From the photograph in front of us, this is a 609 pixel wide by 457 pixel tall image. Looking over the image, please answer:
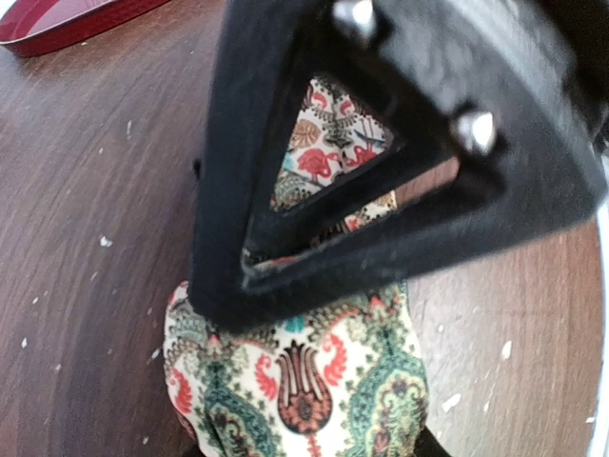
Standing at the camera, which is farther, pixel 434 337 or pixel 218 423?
pixel 434 337

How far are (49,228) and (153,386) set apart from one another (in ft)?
0.320

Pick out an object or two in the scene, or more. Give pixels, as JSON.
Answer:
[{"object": "tie", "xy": [296, 372]}]

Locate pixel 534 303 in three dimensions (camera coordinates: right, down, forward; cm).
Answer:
(9.9, 3.0, 11.9)

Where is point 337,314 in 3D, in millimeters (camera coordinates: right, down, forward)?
(5, 17, 71)

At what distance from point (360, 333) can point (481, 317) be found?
0.247 ft

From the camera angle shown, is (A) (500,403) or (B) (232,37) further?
(A) (500,403)

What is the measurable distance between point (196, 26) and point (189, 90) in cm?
7.5

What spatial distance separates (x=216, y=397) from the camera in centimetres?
6.3

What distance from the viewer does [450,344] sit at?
113 millimetres

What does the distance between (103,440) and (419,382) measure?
0.121 metres

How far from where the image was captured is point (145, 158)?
139 mm

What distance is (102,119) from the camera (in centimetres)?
14.9

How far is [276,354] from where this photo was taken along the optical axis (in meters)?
0.067

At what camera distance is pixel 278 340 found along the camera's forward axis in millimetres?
69

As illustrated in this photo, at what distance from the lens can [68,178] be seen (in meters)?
0.134

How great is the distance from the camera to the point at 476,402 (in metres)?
0.104

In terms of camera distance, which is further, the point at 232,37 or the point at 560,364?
the point at 560,364
